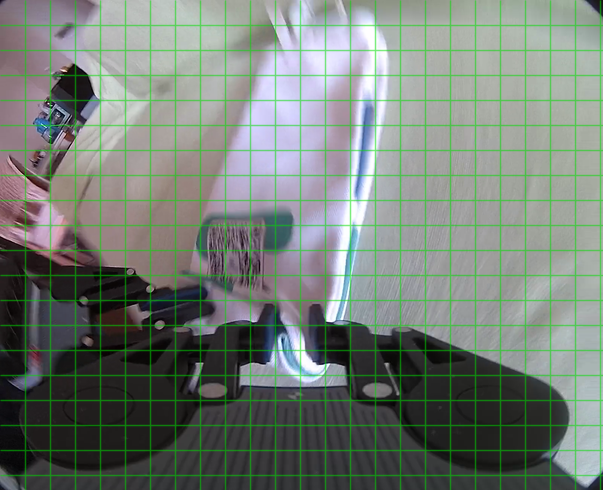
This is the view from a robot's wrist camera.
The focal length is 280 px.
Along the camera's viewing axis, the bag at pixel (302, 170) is 239 millimeters out.
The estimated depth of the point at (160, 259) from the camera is 346 millimeters.
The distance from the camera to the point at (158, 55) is 591 millimeters.
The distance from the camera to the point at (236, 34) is 466 millimeters.
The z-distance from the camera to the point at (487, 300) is 137 millimeters.
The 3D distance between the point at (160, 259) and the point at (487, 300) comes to 359 millimeters.
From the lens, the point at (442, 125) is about 201 millimeters away.
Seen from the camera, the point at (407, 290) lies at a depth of 168 millimeters.
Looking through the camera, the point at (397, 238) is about 186 millimeters away.
